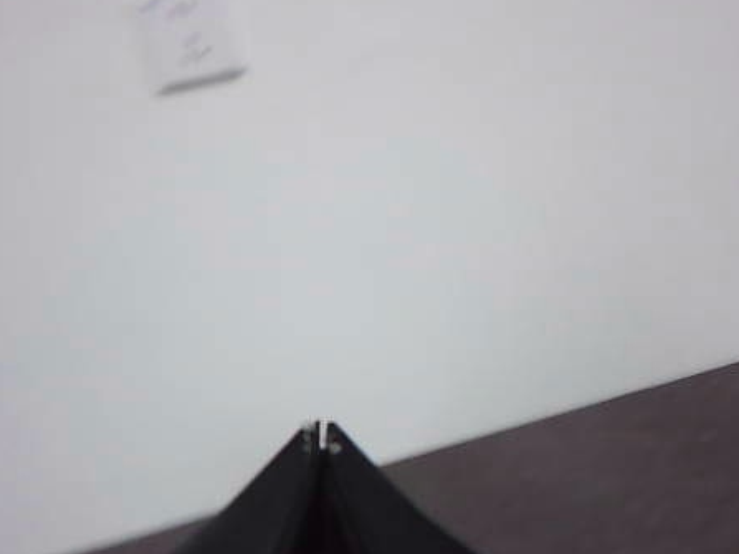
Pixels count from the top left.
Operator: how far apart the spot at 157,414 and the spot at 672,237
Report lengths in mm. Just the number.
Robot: 618
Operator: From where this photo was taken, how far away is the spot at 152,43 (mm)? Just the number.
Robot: 765
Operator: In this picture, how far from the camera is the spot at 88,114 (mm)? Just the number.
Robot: 758
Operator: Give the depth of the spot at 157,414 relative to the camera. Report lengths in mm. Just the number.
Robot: 798
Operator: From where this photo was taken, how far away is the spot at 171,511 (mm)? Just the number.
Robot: 818
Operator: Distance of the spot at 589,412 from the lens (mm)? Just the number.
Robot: 904
